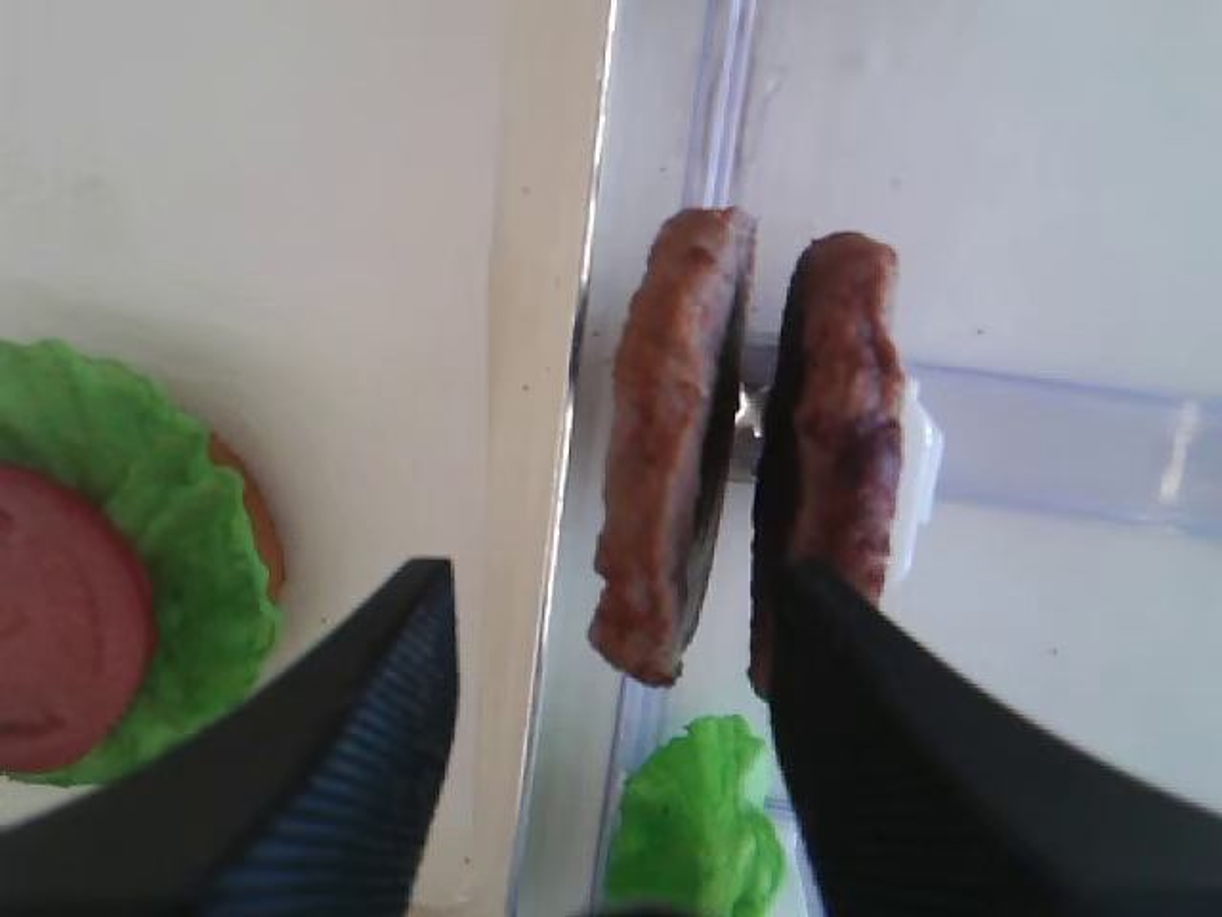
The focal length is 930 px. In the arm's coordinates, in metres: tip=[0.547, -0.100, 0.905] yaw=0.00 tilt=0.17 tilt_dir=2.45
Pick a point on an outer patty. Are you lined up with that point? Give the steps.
Outer patty: pixel (839, 440)
Spot straight below the gripper: (634, 541)
Error right in the image ≈ 0.030 m
Error up in the image ≈ 0.019 m
Image right, in the arm's axes = (cos(yaw), sin(yaw)) = (cos(0.00), sin(0.00)) = (1.000, 0.000)
Image up, in the arm's axes = (-sin(yaw), cos(yaw)) = (0.000, 1.000)
Move = error right · image right + error up · image up = 0.030 · (1.000, 0.000) + 0.019 · (0.000, 1.000) = (0.030, 0.019) m
Target = tip + move = (0.547, -0.100) + (0.030, 0.019) = (0.577, -0.081) m
Distance to move = √(0.030² + 0.019²) = 0.036 m
Lined up (within 0.02 m)? 0.036 ≥ 0.02, so no
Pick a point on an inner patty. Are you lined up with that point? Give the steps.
Inner patty: pixel (669, 447)
Spot straight below the gripper: (634, 541)
Error right in the image ≈ 0.005 m
Error up in the image ≈ 0.016 m
Image right, in the arm's axes = (cos(yaw), sin(yaw)) = (cos(0.00), sin(0.00)) = (1.000, 0.000)
Image up, in the arm's axes = (-sin(yaw), cos(yaw)) = (0.000, 1.000)
Move = error right · image right + error up · image up = 0.005 · (1.000, 0.000) + 0.016 · (0.000, 1.000) = (0.005, 0.016) m
Target = tip + move = (0.547, -0.100) + (0.005, 0.016) = (0.552, -0.084) m
Distance to move = √(0.005² + 0.016²) = 0.017 m
Lined up (within 0.02 m)? 0.017 < 0.02, so yes
